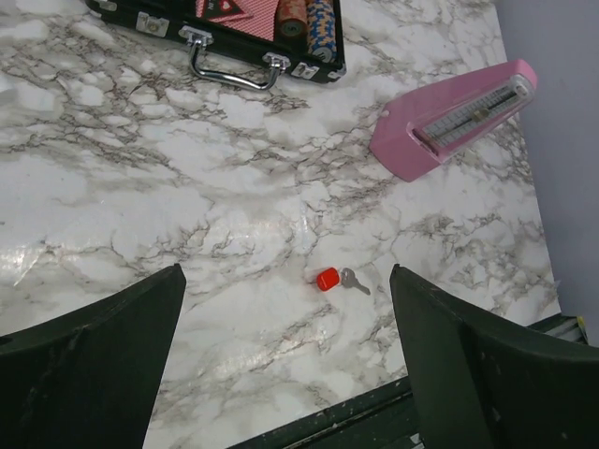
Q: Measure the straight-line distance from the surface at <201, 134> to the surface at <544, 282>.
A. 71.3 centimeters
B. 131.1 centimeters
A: A. 71.3 centimeters
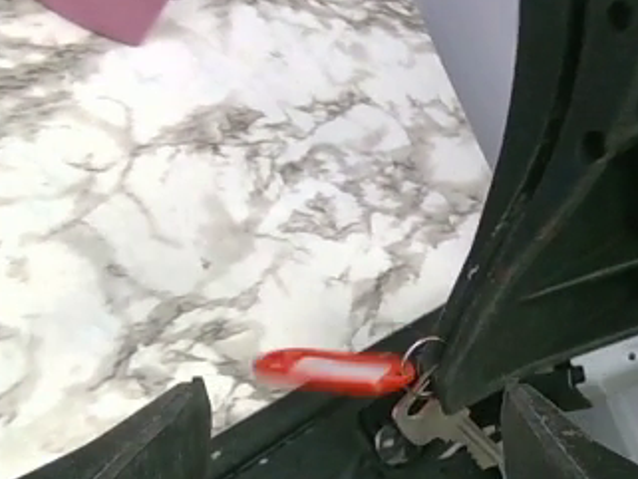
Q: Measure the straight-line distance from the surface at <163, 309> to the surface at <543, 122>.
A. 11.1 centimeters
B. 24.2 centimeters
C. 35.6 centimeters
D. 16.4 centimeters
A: C. 35.6 centimeters
